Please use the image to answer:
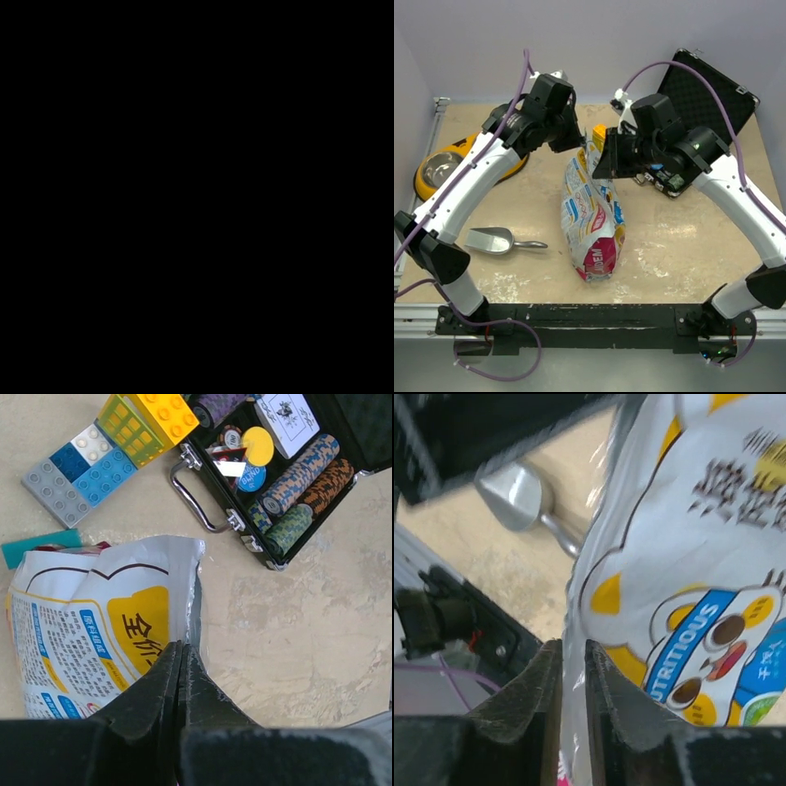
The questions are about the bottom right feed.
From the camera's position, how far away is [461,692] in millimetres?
636

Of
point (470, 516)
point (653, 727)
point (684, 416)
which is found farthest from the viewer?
point (470, 516)

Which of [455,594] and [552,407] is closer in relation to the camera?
[552,407]

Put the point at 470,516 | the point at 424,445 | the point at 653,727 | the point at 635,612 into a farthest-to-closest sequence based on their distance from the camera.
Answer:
1. the point at 470,516
2. the point at 635,612
3. the point at 424,445
4. the point at 653,727

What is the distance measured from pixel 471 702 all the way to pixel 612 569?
53.3 centimetres

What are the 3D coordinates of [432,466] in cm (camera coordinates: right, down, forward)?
(-3.8, -3.0, 9.7)

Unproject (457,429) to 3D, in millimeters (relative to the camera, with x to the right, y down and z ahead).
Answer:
(-32, -39, 99)

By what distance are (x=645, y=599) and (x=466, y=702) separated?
528 millimetres

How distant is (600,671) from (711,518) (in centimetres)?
9.8

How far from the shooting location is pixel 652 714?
81 mm

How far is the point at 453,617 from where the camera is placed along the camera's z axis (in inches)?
21.70

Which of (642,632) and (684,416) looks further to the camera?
(642,632)

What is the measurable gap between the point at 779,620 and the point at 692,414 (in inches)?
5.70

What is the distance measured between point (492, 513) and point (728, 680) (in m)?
0.414

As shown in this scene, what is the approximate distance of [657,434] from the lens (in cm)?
14.6

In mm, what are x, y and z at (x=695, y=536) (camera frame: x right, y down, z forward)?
(45, -23, 177)

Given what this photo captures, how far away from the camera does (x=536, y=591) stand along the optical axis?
0.538 m

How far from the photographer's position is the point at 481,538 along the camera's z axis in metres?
0.580

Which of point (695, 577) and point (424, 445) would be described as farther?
point (695, 577)

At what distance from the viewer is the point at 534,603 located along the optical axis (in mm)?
542

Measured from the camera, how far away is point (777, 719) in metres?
0.399

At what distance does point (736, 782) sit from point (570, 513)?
47.9 centimetres

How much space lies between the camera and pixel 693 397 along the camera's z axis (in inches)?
5.66
